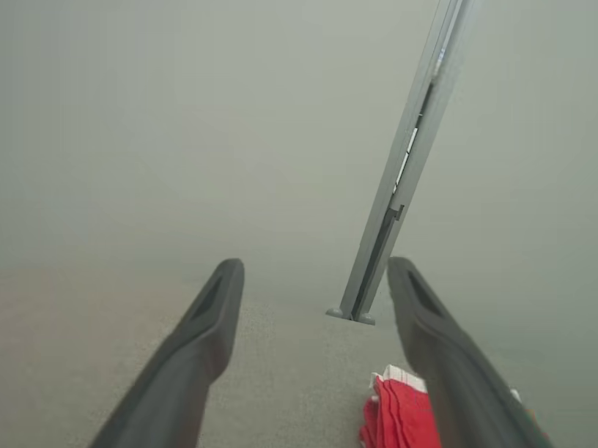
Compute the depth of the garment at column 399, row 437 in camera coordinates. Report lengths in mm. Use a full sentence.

The distance from the camera to the garment at column 399, row 437 is 246 mm.

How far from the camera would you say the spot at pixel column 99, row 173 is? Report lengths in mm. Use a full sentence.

The spot at pixel column 99, row 173 is at a depth of 739 mm.

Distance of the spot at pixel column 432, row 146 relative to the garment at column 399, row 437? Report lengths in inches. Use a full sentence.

The Euclidean distance from the garment at column 399, row 437 to the spot at pixel column 432, row 146 measures 22.9 in.

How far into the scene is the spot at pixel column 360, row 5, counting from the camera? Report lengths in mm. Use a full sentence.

The distance between the lens and the spot at pixel column 360, row 5 is 643 mm.

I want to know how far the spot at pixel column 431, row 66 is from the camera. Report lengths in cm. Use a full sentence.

The distance from the camera to the spot at pixel column 431, row 66 is 66.6 cm.

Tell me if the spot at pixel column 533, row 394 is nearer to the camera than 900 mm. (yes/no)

Yes.

